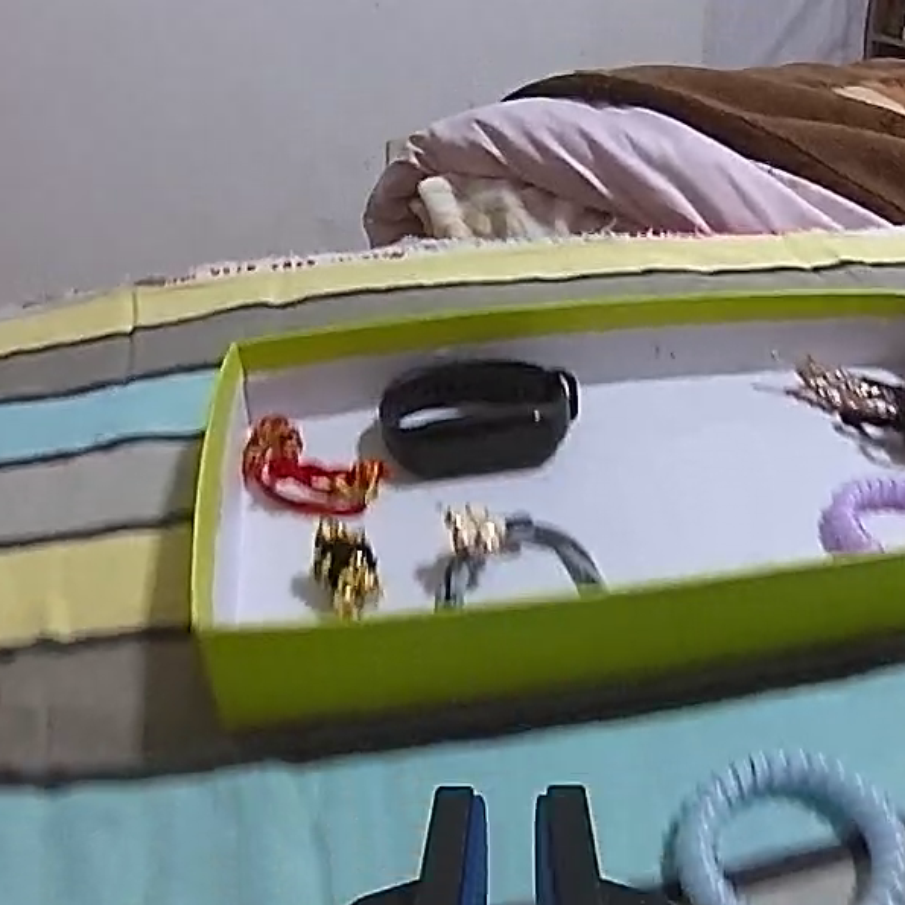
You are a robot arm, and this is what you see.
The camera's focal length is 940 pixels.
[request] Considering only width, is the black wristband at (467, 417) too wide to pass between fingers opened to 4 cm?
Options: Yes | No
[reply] Yes
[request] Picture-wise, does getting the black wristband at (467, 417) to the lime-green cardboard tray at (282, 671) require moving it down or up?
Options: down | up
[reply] down
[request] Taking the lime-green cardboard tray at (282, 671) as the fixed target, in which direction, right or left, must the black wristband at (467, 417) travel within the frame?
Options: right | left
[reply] left
